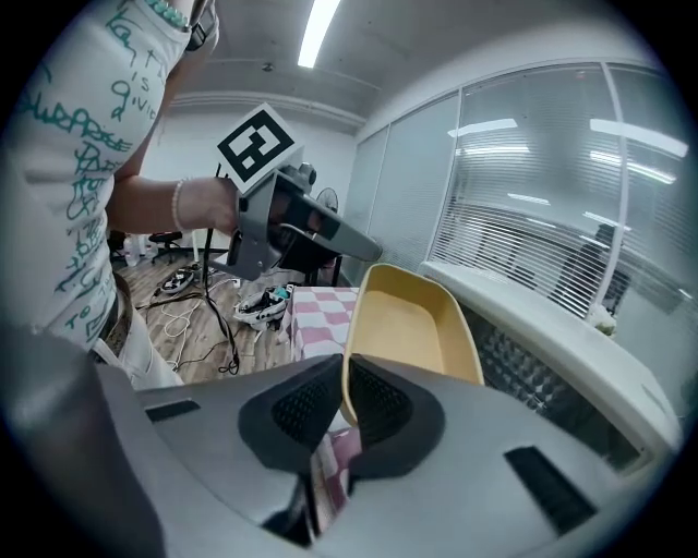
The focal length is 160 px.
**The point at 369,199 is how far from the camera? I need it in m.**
2.11

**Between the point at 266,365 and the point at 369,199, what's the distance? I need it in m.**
2.16

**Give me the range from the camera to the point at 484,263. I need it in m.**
0.82

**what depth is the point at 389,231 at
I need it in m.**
1.70

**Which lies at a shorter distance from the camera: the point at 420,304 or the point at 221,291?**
point at 420,304

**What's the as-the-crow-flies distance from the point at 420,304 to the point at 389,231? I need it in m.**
1.61

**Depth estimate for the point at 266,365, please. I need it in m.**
1.00

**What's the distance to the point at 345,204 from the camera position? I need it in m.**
2.92

